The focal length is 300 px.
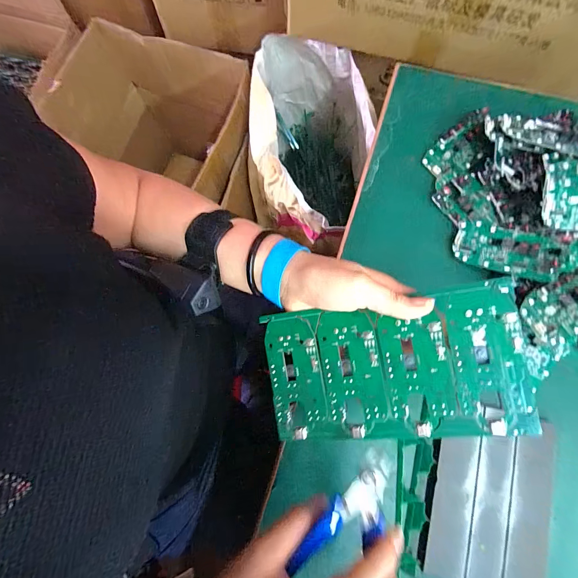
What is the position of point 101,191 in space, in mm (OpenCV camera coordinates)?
(-151, -78, 242)

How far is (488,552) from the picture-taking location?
10.15 inches

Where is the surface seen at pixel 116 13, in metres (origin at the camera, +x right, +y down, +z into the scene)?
(-0.403, -0.646, 0.707)

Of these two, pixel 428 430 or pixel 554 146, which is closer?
pixel 428 430

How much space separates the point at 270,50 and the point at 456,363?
2.238 feet

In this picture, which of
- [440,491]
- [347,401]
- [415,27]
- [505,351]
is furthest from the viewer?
[415,27]

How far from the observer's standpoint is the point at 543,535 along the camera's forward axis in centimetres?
32.7

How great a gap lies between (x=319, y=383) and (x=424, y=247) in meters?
0.185

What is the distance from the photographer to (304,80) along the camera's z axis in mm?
645

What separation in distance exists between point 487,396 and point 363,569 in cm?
13.9

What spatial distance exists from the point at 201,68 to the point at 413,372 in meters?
0.737

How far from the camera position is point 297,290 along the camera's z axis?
23.6cm

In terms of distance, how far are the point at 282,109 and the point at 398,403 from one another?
0.708 meters

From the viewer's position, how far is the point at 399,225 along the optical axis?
32.7cm

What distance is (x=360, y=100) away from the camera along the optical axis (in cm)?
56.0

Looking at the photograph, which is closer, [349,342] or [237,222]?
[349,342]

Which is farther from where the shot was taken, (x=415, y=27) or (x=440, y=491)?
(x=415, y=27)

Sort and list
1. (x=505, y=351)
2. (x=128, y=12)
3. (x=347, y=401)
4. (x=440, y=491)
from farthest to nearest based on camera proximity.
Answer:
(x=128, y=12) > (x=440, y=491) > (x=347, y=401) > (x=505, y=351)

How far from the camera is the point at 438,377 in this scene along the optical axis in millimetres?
224

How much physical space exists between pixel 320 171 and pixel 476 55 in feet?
1.225

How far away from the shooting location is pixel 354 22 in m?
0.479

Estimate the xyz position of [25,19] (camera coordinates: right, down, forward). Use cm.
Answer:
(-65.1, -66.6, 74.5)

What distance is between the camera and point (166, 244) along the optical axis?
28.3 centimetres
